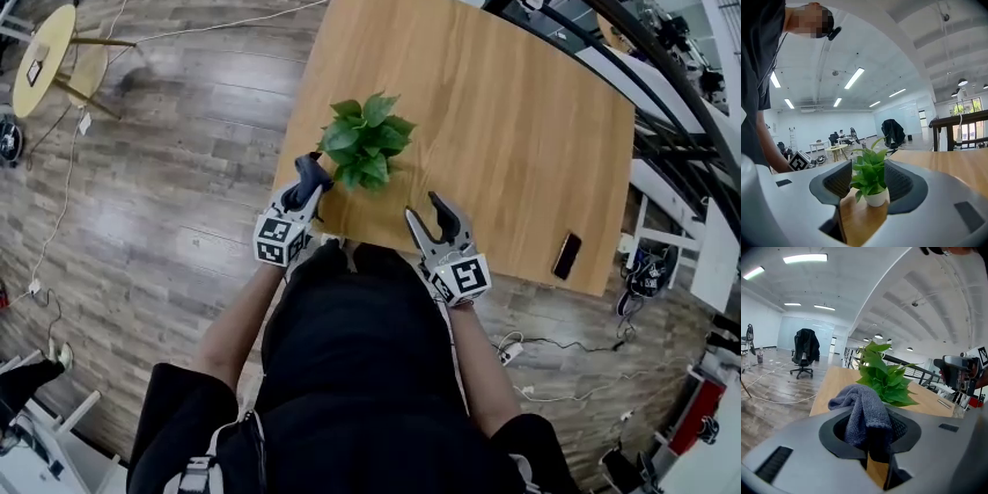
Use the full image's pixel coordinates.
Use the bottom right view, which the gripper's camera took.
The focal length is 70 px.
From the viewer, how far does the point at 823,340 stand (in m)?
4.29

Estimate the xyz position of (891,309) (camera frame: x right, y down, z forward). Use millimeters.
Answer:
(1404, -3291, 3093)

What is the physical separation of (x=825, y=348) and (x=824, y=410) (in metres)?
5.20

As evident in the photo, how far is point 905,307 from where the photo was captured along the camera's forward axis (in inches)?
99.82

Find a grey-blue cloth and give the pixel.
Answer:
(861,413)

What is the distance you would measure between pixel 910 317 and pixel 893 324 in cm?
140.0

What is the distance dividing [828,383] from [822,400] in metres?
0.14

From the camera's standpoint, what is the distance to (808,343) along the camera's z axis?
4.126ft

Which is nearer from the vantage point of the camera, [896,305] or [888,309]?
[896,305]

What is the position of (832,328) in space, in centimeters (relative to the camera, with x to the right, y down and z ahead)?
(-220.3, -287.3, 437.5)

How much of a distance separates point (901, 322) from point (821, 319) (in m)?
5.25

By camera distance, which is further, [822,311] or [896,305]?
[822,311]

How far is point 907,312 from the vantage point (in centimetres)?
284.3

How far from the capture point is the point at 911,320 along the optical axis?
10.862 feet

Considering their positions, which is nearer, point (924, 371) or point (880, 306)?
point (924, 371)

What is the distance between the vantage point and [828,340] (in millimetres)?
4430

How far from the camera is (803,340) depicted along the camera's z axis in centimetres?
119.4

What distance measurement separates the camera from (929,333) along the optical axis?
11.933 ft

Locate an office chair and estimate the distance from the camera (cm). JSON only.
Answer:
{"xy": [805, 350], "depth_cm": 126.2}
